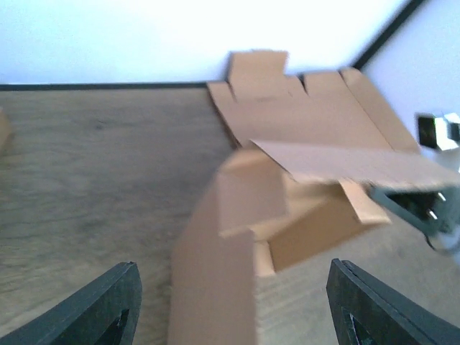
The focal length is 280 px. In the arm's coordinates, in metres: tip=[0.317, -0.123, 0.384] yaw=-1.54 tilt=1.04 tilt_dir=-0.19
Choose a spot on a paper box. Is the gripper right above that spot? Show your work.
Paper box: at (286, 198)
Where the gripper would land: (140, 334)
Offset right in the picture ≈ 0.065 m
Offset up in the picture ≈ 0.075 m
Picture right, in the arm's axes = (cos(yaw), sin(yaw)) = (cos(-1.54), sin(-1.54)) = (0.031, -1.000)
Picture up, in the arm's axes = (-sin(yaw), cos(yaw)) = (1.000, 0.031)
Move = offset right · picture right + offset up · picture up = 0.065 · (0.031, -1.000) + 0.075 · (1.000, 0.031) = (0.077, -0.063) m
Goal = tip + move = (0.317, -0.123) + (0.077, -0.063) = (0.394, -0.186) m
Distance to move = √(0.077² + (-0.063)²) = 0.099 m
Lined up (within 0.02 m)? 0.099 ≥ 0.02, so no
